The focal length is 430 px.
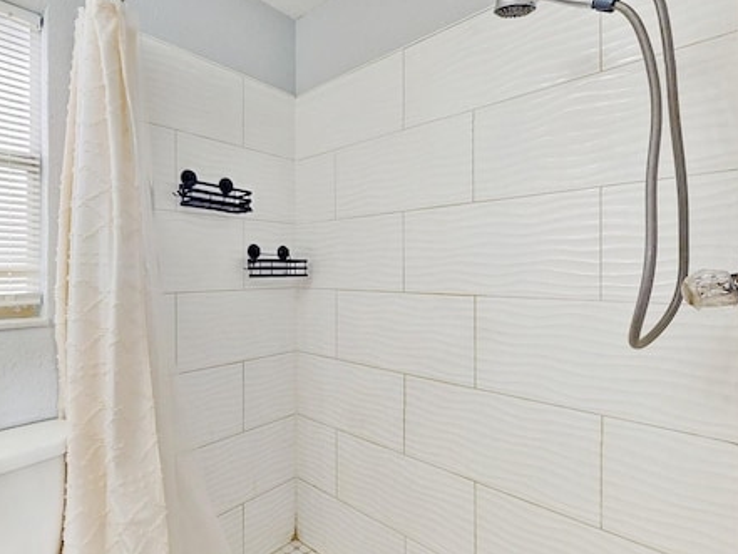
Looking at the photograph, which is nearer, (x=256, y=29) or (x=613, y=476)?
(x=613, y=476)

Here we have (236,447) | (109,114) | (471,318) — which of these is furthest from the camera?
(236,447)

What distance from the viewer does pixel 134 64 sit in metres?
0.94

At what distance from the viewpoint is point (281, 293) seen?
65.3 inches

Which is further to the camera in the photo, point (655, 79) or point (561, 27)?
point (561, 27)

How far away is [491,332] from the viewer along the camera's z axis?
122 cm

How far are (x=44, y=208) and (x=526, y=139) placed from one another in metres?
1.27

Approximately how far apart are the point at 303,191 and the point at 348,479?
42.6 inches

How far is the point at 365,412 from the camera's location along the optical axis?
1508 millimetres

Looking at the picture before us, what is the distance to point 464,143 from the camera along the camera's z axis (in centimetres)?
126

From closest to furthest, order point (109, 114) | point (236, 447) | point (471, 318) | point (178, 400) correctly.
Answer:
point (109, 114) < point (178, 400) < point (471, 318) < point (236, 447)

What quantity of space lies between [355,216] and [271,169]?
40cm

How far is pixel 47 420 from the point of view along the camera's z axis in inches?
40.7

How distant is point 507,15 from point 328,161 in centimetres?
82

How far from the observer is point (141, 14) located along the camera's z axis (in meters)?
1.23

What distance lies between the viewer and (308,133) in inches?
64.9

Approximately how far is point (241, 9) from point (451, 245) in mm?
1165

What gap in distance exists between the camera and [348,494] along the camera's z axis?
1549 mm

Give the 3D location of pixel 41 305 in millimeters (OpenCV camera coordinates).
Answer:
(-886, 77, 1048)

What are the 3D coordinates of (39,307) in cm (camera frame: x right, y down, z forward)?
(-89, 8, 105)

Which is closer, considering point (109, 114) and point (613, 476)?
point (109, 114)

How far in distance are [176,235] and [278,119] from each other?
0.63 meters

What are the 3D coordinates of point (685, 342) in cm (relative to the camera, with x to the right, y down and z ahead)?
(64, 13, 98)
